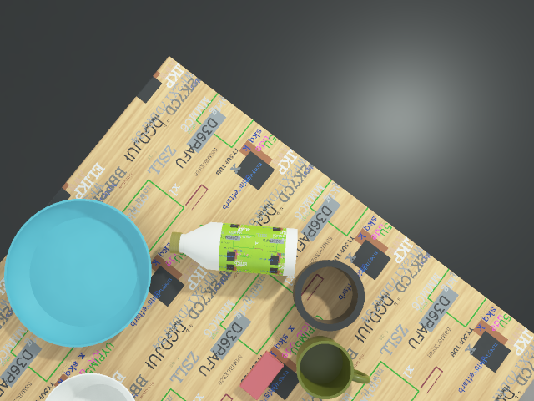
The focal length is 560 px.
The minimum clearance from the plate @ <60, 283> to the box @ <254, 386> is 172 mm.
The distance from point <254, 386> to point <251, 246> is 198 mm.
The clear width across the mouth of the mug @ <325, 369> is 67 mm.
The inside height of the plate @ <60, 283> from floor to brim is 25 mm.
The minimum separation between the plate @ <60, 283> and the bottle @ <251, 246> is 30 mm.
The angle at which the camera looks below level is 84 degrees.
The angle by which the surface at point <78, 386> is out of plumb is 30 degrees.
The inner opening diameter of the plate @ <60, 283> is 198 mm.
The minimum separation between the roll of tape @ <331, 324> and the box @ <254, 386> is 68 mm.
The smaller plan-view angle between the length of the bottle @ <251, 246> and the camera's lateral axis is 5 degrees.
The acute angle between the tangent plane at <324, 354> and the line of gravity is 90 degrees.
